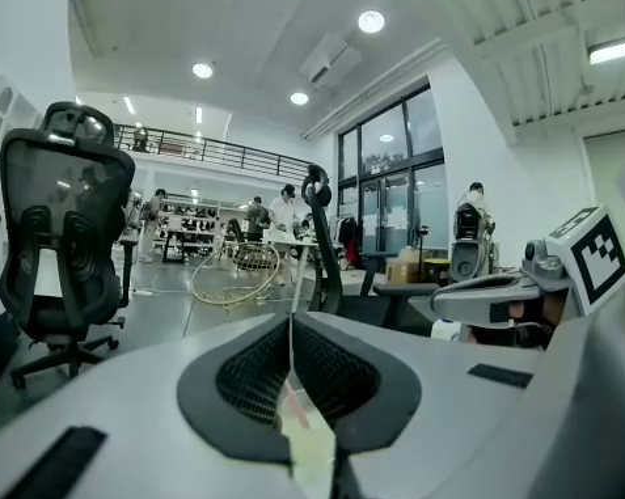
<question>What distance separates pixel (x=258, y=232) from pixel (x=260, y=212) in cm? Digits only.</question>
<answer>41</answer>
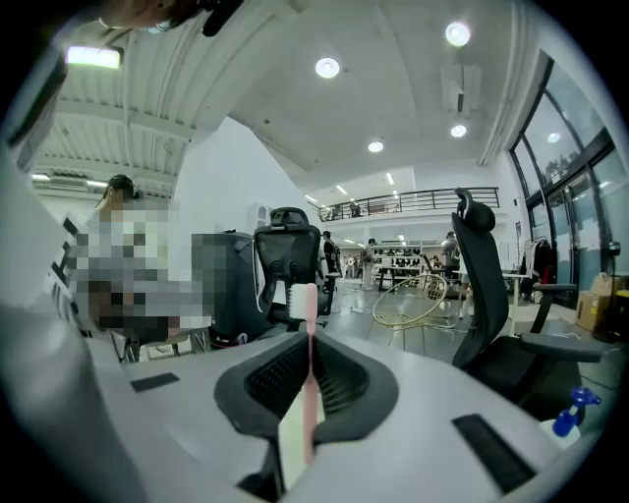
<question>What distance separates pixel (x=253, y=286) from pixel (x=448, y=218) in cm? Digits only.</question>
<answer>553</answer>
